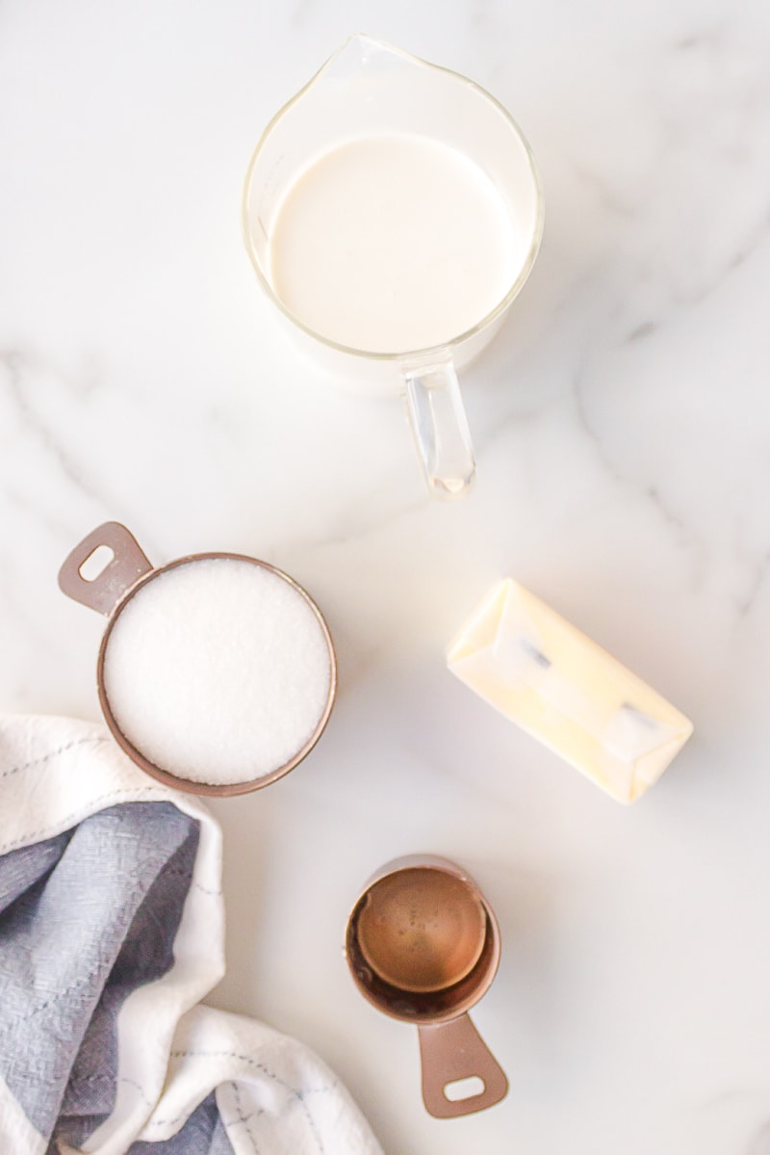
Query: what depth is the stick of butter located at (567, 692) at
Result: 53.6 cm
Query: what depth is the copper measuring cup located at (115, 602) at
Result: 53.6 cm
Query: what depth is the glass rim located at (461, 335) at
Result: 49.5 cm
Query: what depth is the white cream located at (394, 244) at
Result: 51.5 cm
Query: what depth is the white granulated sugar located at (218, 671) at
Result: 52.9 cm
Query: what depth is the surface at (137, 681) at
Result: 53.0 cm
